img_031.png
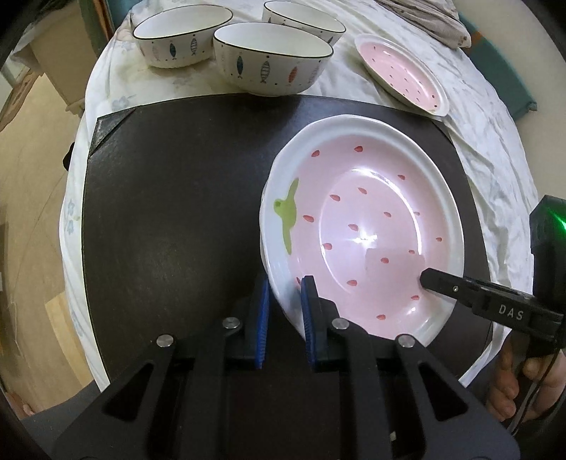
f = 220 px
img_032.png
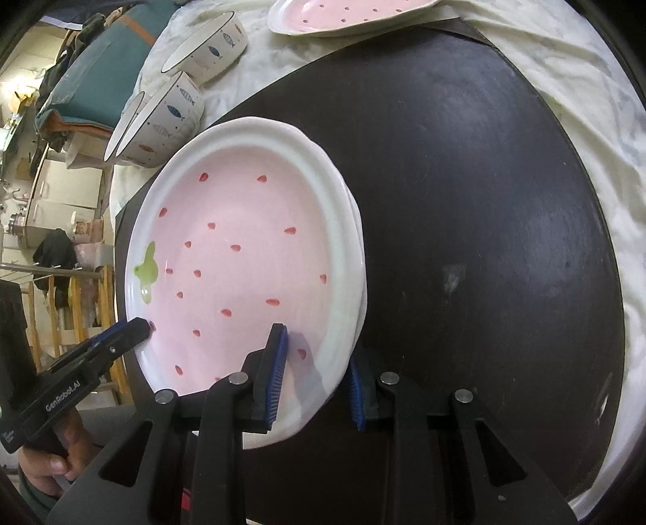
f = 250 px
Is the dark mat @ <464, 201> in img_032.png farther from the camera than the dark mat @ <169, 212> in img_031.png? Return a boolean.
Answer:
false
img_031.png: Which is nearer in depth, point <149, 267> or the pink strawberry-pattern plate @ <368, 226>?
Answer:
point <149, 267>
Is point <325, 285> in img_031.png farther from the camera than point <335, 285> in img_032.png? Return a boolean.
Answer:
true
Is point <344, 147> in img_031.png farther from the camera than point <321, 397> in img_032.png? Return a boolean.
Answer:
true
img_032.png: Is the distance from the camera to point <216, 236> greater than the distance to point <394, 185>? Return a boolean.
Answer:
true
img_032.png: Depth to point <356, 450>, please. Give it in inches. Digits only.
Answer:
4.7
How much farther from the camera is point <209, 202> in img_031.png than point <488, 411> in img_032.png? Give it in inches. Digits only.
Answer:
3.9
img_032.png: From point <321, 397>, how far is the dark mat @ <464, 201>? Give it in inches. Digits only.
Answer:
4.5
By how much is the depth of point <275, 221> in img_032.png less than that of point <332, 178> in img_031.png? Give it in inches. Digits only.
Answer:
1.3
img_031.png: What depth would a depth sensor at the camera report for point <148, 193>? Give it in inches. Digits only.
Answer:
5.6
